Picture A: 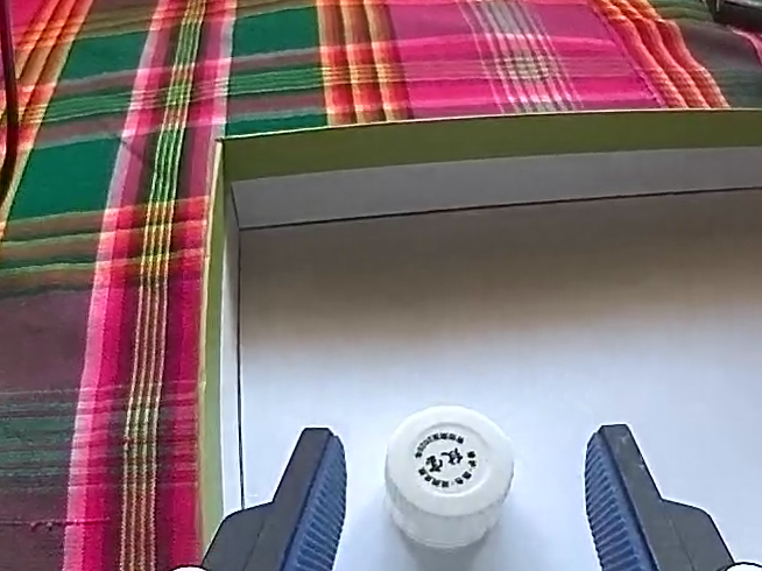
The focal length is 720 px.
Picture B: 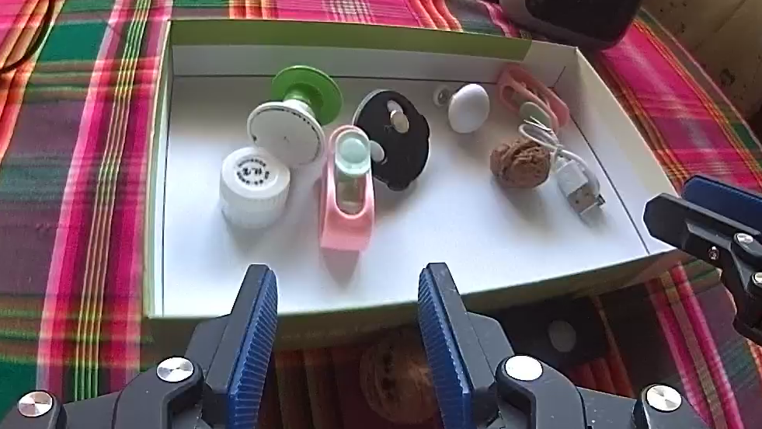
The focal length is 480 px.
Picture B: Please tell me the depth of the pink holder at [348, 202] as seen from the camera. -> 17.9 centimetres.
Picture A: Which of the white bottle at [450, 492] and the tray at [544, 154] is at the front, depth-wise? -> The white bottle.
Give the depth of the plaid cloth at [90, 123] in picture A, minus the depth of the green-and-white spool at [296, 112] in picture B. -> 5.0 centimetres.
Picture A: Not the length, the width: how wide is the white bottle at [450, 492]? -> 2.6 centimetres.
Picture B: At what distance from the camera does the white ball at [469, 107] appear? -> 22.9 centimetres.
